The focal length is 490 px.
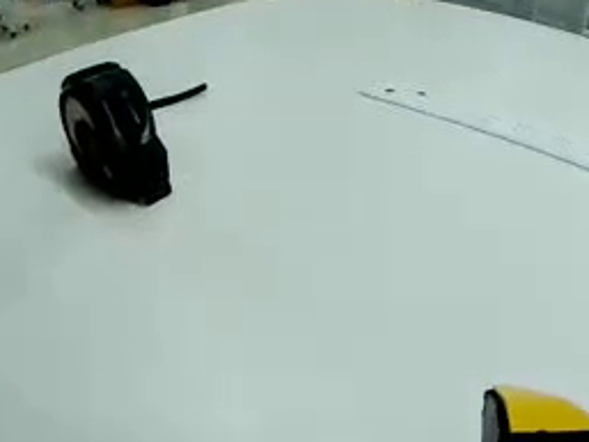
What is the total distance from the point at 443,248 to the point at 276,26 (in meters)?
0.551

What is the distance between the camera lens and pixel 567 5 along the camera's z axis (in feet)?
2.954

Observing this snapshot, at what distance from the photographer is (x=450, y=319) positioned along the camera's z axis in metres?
0.246

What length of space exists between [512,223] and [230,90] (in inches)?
12.39

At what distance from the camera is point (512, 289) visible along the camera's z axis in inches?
10.34

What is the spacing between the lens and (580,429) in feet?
0.290

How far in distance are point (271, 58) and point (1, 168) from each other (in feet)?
1.171

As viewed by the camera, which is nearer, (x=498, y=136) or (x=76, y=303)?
(x=76, y=303)

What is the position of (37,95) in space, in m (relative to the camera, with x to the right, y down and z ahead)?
(-0.297, -0.145, 0.496)

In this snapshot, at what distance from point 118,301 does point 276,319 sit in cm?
8.6

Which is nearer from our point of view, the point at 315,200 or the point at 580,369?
the point at 580,369

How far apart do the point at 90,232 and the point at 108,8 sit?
191.92 inches

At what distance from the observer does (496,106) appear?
1.565 feet

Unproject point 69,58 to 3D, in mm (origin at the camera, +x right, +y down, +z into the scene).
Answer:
(-313, -228, 604)

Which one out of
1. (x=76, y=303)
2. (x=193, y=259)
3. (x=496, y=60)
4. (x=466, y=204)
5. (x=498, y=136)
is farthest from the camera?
(x=496, y=60)

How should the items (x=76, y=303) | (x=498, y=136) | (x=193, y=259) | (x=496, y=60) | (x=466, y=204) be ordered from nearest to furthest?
1. (x=76, y=303)
2. (x=193, y=259)
3. (x=466, y=204)
4. (x=498, y=136)
5. (x=496, y=60)

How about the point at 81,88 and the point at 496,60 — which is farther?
the point at 496,60

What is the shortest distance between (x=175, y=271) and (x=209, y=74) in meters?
0.329

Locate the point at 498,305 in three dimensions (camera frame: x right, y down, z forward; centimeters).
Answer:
(11.5, 4.9, 25.4)

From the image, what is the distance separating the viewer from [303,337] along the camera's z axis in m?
0.236

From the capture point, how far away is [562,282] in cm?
26.6

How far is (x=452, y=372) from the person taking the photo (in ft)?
0.718

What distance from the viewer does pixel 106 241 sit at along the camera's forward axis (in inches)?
11.39
